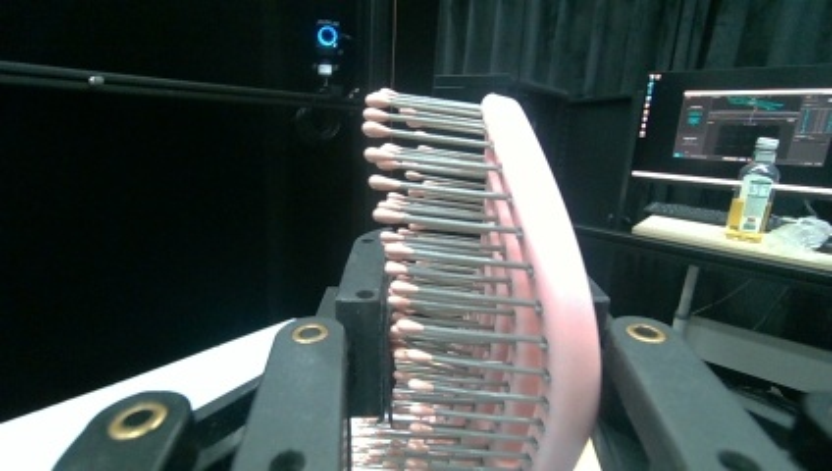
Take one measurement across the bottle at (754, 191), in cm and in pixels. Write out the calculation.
True size: about 24.2 cm
Endpoints: (742, 239), (768, 138)
Apparent size = sqrt((768 - 742)^2 + (239 - 138)^2) = 104 px
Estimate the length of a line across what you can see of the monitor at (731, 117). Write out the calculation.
True size: about 34.3 cm
Endpoints: (731, 69), (731, 187)
Apparent size = 187 - 69 = 118 px
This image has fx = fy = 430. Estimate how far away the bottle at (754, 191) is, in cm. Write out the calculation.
Depth = focal length * true size / apparent size = 430 * 24.2 / 104 = 100.1 cm
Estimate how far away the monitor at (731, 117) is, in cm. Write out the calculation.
Depth = focal length * true size / apparent size = 430 * 34.3 / 118 = 125.0 cm
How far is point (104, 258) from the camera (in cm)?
102.7
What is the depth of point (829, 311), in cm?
132.7
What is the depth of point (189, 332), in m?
1.238
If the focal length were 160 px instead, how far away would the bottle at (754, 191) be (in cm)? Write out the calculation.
Depth = focal length * true size / apparent size = 160 * 24.2 / 104 = 37.2 cm
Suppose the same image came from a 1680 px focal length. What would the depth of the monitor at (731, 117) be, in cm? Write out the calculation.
Depth = focal length * true size / apparent size = 1680 * 34.3 / 118 = 488.3 cm
